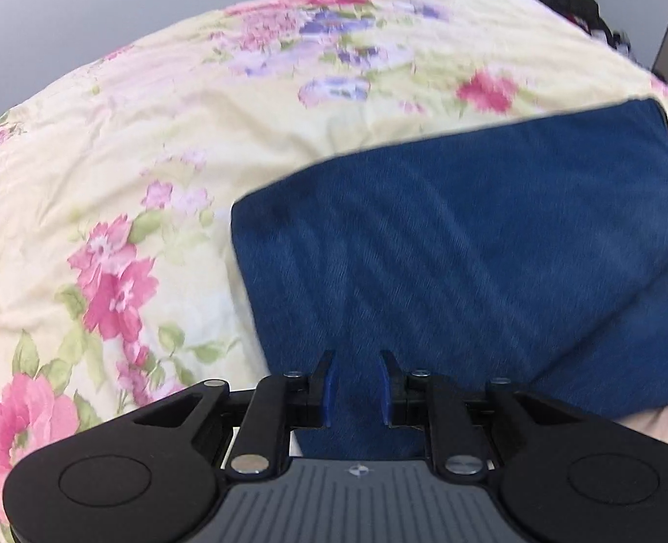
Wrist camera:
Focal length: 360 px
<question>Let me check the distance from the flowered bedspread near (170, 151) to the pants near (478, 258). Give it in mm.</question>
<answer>Around 295mm.</answer>
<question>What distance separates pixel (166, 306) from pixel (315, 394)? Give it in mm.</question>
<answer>Around 175mm.</answer>
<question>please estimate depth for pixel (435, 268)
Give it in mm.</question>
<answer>Around 212mm.</answer>
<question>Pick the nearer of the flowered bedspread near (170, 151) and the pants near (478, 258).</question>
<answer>The pants.</answer>
